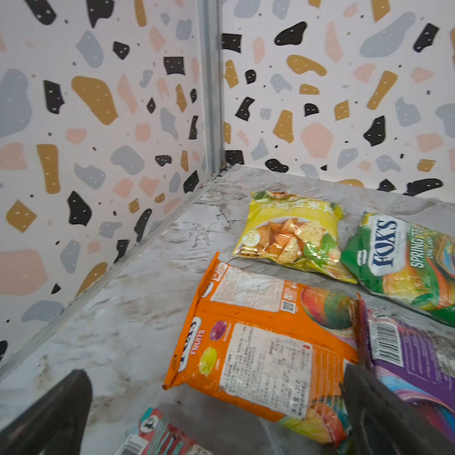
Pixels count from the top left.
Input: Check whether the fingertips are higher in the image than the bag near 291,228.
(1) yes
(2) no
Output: 2
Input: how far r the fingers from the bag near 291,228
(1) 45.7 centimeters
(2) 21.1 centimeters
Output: 2
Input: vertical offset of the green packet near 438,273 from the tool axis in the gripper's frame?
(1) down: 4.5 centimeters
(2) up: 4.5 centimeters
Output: 1
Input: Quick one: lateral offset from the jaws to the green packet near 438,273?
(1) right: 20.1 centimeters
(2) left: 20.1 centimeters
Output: 1
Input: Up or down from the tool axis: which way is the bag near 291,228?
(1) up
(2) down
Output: 2
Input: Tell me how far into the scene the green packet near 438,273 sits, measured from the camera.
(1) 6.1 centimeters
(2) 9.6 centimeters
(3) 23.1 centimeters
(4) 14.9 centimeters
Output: 3
